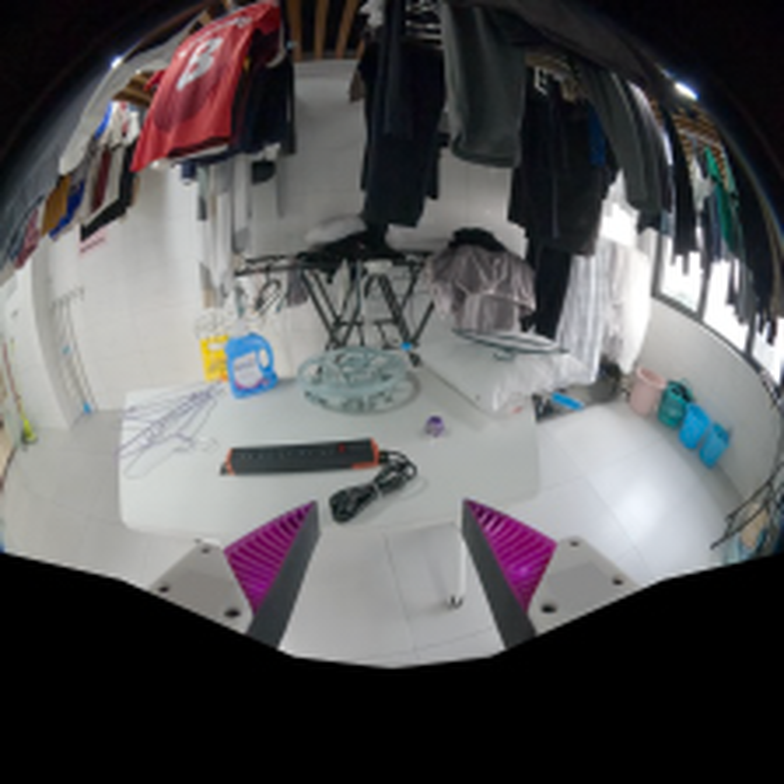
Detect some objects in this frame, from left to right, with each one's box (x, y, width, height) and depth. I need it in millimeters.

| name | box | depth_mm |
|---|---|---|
| yellow detergent bottle | [200, 336, 28, 46] | 1638 |
| black power strip | [220, 441, 162, 35] | 616 |
| blue detergent bottle | [224, 332, 52, 67] | 824 |
| black folding rack | [234, 248, 200, 116] | 1309 |
| purple tape roll | [424, 416, 20, 22] | 715 |
| black pants | [522, 242, 52, 98] | 1454 |
| pink bucket | [630, 368, 38, 48] | 1981 |

